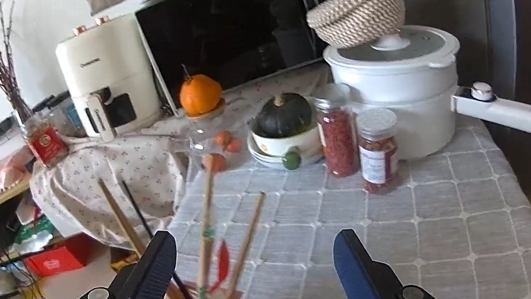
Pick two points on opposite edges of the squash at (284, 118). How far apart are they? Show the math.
Real span ≈ 8.4 cm
Endpoints: (284, 93), (284, 138)
Span in pixels = 138 − 93 = 45 px
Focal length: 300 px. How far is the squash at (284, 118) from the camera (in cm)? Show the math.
Depth = focal length × real span / span in pixels = 300 × 8.4 / 45 = 56.0 cm
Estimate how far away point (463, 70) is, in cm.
52.2
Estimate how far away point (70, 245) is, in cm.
91.4
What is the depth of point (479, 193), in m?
0.352
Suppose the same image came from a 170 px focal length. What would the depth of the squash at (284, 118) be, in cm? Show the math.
Depth = focal length × real span / span in pixels = 170 × 8.4 / 45 = 31.7 cm
